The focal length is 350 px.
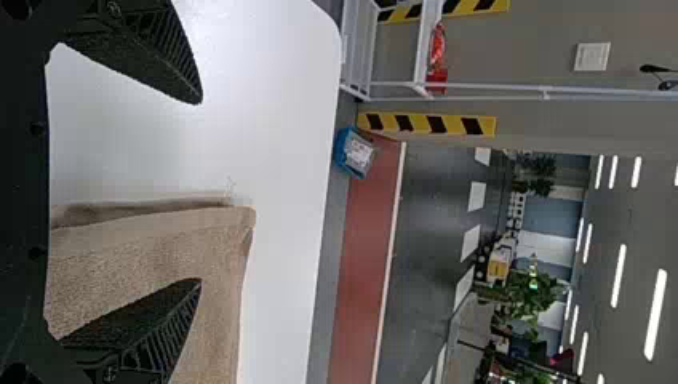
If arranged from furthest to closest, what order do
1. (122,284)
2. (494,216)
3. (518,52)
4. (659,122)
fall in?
1. (494,216)
2. (518,52)
3. (659,122)
4. (122,284)

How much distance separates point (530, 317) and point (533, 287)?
706 millimetres

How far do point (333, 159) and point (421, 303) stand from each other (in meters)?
2.929

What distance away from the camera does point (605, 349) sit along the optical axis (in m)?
6.879

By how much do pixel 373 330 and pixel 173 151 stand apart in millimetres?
2961

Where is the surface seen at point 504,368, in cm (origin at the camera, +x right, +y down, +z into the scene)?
(566.8, 611.6, 1176.8)

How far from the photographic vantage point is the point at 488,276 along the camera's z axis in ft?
26.196

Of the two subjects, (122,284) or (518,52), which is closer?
(122,284)

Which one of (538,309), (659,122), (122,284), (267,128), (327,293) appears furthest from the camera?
(538,309)

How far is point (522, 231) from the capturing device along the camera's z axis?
13712 millimetres

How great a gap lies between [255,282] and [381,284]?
271.1 centimetres

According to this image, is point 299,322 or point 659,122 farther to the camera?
point 659,122

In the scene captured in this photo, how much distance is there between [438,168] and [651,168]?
4.554 m

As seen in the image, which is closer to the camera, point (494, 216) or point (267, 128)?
point (267, 128)

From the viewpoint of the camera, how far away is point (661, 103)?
55.89 inches

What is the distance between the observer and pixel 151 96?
23.4 centimetres

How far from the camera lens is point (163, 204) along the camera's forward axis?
0.253 metres

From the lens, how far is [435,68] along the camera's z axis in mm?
1696

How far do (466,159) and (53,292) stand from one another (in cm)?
581.2

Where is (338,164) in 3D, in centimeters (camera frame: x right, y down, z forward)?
(-0.6, -15.1, 198.0)

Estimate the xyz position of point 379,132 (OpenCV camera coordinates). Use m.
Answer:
(0.270, -0.390, 2.311)

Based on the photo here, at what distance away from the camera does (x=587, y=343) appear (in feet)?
27.511

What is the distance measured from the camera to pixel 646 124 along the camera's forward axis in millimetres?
1445
